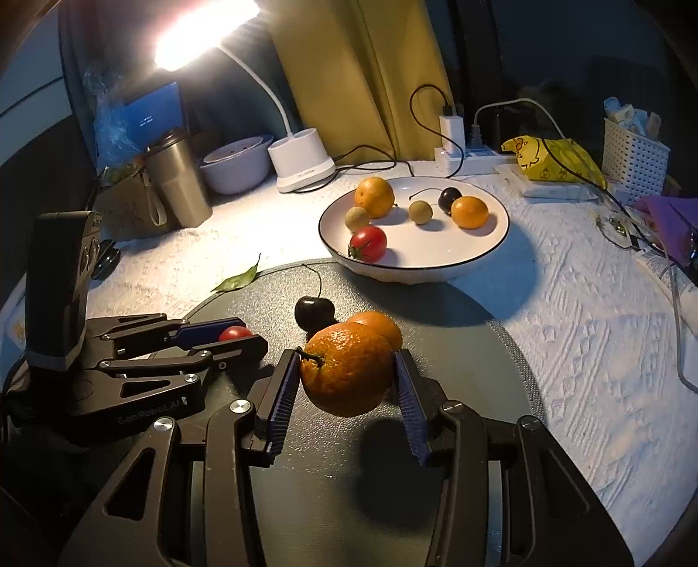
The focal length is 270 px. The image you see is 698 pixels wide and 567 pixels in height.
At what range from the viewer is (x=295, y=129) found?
418mm

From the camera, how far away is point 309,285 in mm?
233

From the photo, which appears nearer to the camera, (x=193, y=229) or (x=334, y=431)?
(x=334, y=431)

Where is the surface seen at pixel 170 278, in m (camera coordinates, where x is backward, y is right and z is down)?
(-0.298, -0.230, -0.008)

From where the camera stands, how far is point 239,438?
0.064 meters

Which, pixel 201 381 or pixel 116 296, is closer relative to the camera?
pixel 201 381

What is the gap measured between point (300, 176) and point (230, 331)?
0.318m

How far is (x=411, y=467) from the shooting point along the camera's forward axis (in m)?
0.114

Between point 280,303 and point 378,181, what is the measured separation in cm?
15.5

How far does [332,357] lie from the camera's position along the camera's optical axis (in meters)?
0.107

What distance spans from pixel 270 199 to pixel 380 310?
0.297 meters

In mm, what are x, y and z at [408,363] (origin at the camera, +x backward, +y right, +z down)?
(-104, 25, 31)

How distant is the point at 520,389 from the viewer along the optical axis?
0.126 meters

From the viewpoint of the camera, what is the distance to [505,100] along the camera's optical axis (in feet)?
1.060

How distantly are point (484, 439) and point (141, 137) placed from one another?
2.253 ft

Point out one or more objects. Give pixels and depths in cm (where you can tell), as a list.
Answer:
- white plate (436,266)
- steel tumbler (177,183): 33.7 cm
- power strip (471,157): 33.1 cm
- yellow bag (550,165): 23.4 cm
- white basket (633,152)
- dark cherry (314,312): 18.1 cm

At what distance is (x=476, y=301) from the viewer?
7.22 inches

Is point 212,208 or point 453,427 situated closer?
point 453,427
